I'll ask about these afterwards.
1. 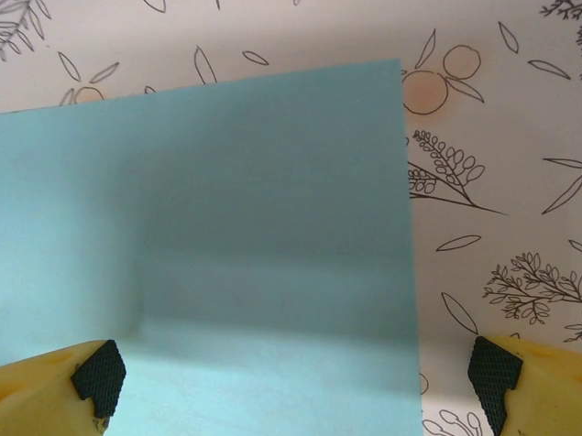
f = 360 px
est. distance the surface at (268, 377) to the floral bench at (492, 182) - 8.0 cm.
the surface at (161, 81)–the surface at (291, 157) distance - 4.1 cm.
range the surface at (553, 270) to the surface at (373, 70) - 6.7 cm.
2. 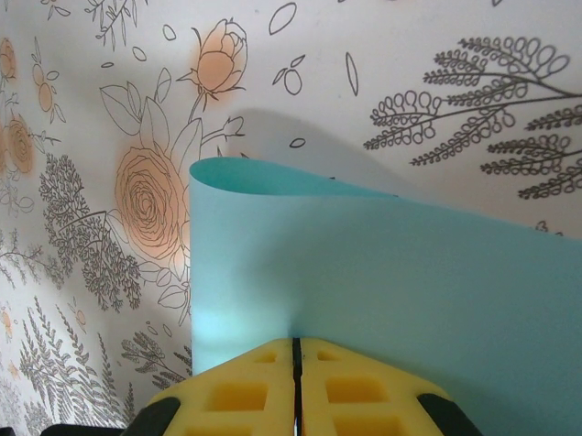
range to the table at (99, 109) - 12.9 cm.
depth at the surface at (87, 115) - 13.5 cm.
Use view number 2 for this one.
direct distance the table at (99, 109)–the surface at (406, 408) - 13.4 cm.
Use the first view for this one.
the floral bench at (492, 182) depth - 8.7 cm.
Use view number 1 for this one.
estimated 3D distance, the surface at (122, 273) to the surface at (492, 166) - 10.5 cm.
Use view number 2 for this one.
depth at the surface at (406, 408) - 5.9 cm.
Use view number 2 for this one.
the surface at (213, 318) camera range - 10.4 cm.
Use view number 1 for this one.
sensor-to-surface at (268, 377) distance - 10.2 cm.
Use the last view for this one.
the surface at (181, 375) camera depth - 13.1 cm.
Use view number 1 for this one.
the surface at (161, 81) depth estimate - 9.6 cm.
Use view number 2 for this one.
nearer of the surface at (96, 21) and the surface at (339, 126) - The surface at (339, 126).
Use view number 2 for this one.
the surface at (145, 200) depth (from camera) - 12.3 cm.
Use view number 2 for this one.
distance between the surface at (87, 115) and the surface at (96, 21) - 3.3 cm.
